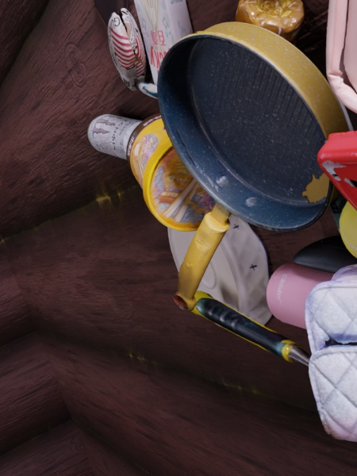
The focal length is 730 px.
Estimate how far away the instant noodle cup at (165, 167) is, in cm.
84.1
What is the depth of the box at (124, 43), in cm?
90.3
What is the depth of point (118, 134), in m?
1.01
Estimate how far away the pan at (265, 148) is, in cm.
69.8
